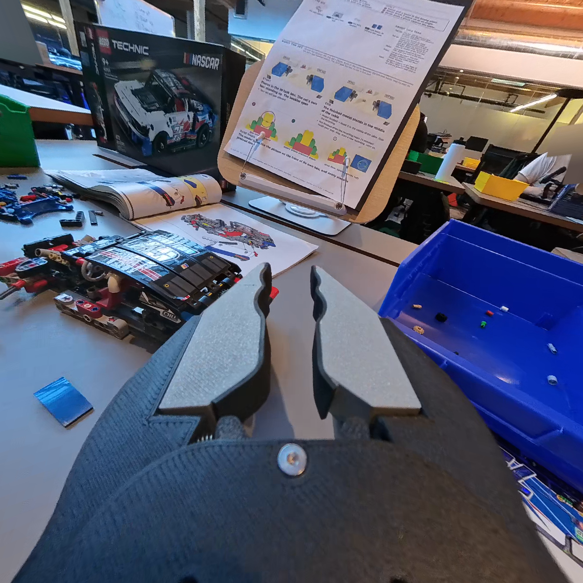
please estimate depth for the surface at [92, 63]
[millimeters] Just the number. 604
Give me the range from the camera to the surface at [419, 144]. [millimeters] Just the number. 1713
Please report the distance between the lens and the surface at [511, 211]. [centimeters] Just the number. 128.2
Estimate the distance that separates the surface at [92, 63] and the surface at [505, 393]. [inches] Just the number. 39.6
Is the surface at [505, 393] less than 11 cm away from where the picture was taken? No.
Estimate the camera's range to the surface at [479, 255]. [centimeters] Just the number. 39.0
